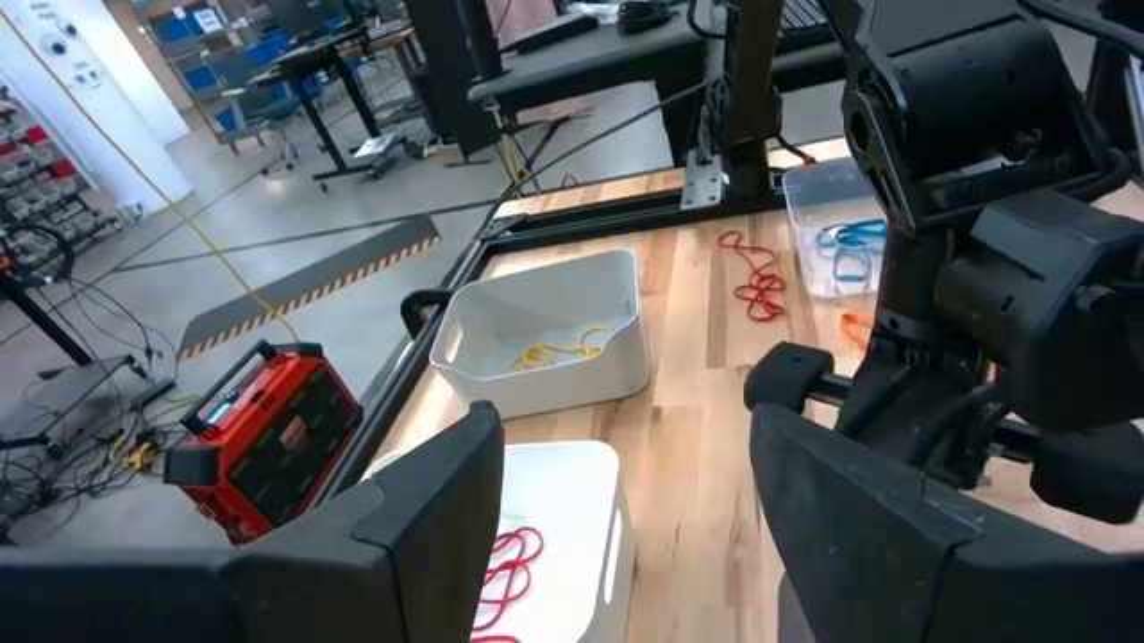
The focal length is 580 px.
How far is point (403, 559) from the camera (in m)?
0.061
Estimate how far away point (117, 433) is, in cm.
253.7
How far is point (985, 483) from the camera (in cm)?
36.6
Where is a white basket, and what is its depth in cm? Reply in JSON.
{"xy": [526, 309], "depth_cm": 62.7}
